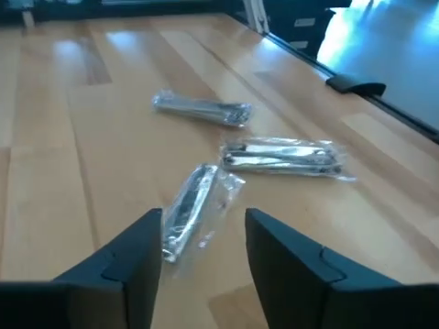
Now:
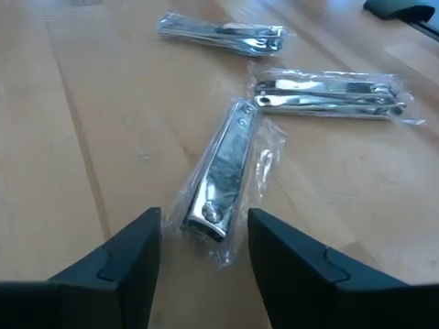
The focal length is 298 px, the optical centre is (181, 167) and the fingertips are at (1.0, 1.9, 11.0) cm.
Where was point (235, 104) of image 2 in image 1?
[205, 164]
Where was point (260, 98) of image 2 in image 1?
[227, 159]
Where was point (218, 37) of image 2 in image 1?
[199, 110]
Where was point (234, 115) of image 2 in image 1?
[199, 170]
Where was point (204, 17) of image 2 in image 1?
[190, 95]
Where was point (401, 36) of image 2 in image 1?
[356, 107]
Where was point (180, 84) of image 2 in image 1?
[166, 148]
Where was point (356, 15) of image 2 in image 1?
[318, 89]
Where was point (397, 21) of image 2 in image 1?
[353, 95]
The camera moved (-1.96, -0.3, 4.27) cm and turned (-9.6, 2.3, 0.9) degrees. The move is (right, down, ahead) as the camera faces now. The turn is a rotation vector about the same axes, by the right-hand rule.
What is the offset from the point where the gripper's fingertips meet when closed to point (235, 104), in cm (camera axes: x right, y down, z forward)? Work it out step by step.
Same point in image 1: (205, 164)
Lens distortion: small
With the camera's turn undone = (205, 164) rotated by (9.6, -2.3, -0.9) degrees = (193, 113)
Disparity in x = 193 - 235 = -42 px
Pixels from centre = 193 - 181 = 12 px
Depth = (focal length × move right - pixels from centre × move ahead) / disparity = (298 × (-1.96) - 12 × 4.27) / (-42) = (-584.08 - 51.24) / (-42) = -635.32 / (-42) = 15.1 cm
Right of the camera = (x - centre x) × depth / focal length = (235 - 181) × 15.1 / 298 = 2.7 cm
Down from the camera = (y - centre y) × depth / focal length = (104 - 167) × 15.1 / 298 = -3.2 cm
Offset = (right, down, depth) - fingertips = (2.7, -3.2, 15.1) - (1.0, 1.9, 11.0) = (1.7, -5.1, 4.1) cm
Would closing now pinch that exact spot? no
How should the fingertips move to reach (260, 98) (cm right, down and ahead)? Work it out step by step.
Same point in image 1: (227, 159)
Lens distortion: small
With the camera's turn undone = (227, 159) rotated by (9.6, -2.3, -0.9) degrees = (215, 108)
Disparity in x = 215 - 260 = -45 px
Pixels from centre = 215 - 181 = 34 px
Depth = (focal length × move right - pixels from centre × move ahead) / disparity = (298 × (-1.96) - 34 × 4.27) / (-45) = (-584.08 - 145.18) / (-45) = -729.26 / (-45) = 16.2 cm
Right of the camera = (x - centre x) × depth / focal length = (260 - 181) × 16.2 / 298 = 4.3 cm
Down from the camera = (y - centre y) × depth / focal length = (98 - 167) × 16.2 / 298 = -3.8 cm
Offset = (right, down, depth) - fingertips = (4.3, -3.8, 16.2) - (1.0, 1.9, 11.0) = (3.3, -5.7, 5.2) cm
Would closing now pinch that exact spot? no
